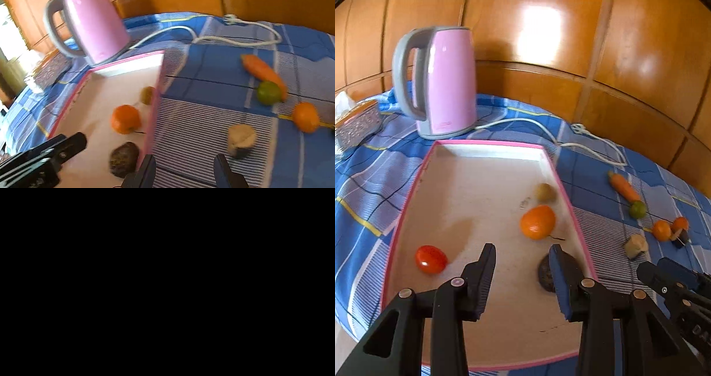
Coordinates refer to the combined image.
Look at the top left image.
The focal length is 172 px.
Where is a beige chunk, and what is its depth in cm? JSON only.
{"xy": [241, 139], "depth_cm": 16.2}
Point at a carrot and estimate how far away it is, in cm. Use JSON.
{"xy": [261, 70], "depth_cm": 23.5}
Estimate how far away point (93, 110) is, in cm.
28.1
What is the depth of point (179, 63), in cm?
32.3
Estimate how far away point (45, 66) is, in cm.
43.0
